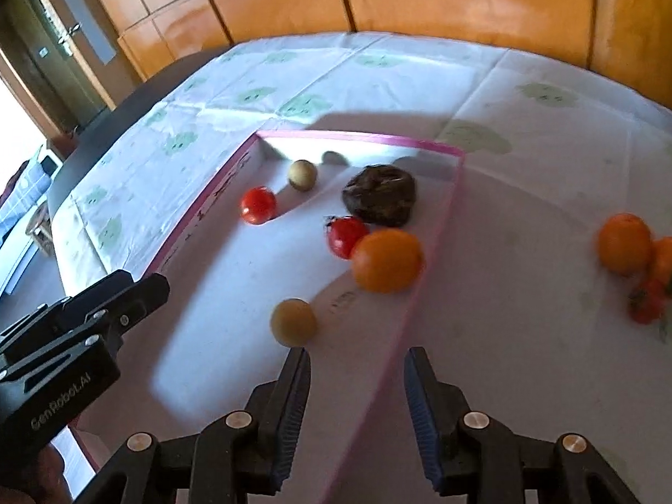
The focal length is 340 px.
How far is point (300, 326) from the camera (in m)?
0.175
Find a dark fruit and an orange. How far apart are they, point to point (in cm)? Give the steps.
Dark fruit: at (380, 196), depth ≈ 20.3 cm
Orange: at (386, 258), depth ≈ 17.6 cm
Difference in the image plane ≈ 3.8 cm
Depth difference = 20.3 - 17.6 = 2.7 cm
Straight-line distance = √(difference in the image plane² + depth difference²) = √(3.8² + 2.7²) = 4.7 cm
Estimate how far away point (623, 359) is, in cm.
14.4
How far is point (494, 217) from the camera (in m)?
0.209
